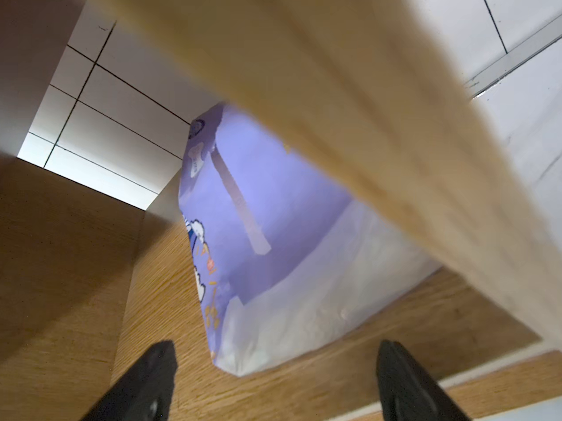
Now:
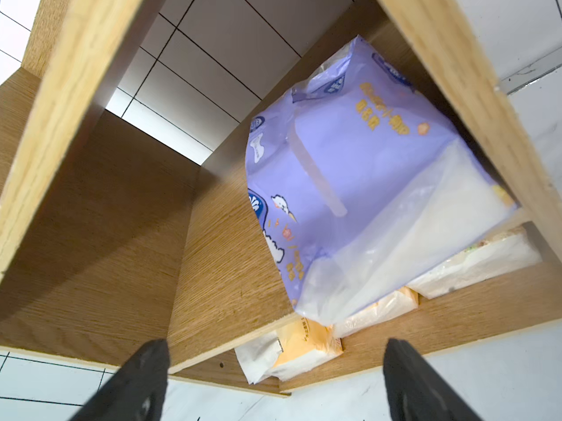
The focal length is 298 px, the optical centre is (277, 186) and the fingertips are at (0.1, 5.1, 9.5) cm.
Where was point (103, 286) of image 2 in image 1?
[1, 401]
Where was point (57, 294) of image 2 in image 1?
out of view
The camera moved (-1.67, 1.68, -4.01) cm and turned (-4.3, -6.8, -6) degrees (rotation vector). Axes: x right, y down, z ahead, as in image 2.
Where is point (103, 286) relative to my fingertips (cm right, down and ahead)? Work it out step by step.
Same point in image 1: (1, 401)
Lens distortion: small
With the camera's turn undone = (1, 401) rotated by (4.3, 6.8, 6) degrees = (54, 327)
Shift in x = 54 - 103 = -49 px
Pixels from centre = 54 - 277 = -223 px
Depth = (focal length × move right - pixels from centre × move ahead) / shift = (298 × (-1.67) - (-223) × (-4.01)) / (-49) = (-497.66 - 894.23) / (-49) = -1391.89 / (-49) = 28.4 cm
Right of the camera ≈ -16.6 cm
Down from the camera ≈ 8.9 cm
From the fingertips = (right, down, depth) - fingertips = (-16.6, 8.9, 28.4) - (0.1, 5.1, 9.5) = (-16.7, 3.8, 18.9) cm
Is that point where the fingertips would close? no
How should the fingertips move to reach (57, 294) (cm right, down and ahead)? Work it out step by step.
Same point in image 1: out of view, so can't triangulate
Depth by eye ≈ 26.5 cm
Right of the camera ≈ -19.6 cm
Down from the camera ≈ 8.9 cm
From the fingertips = (right, down, depth) - fingertips = (-19.6, 8.9, 26.5) - (0.1, 5.1, 9.5) = (-19.7, 3.8, 17.0) cm
Is that point where the fingertips would close? no
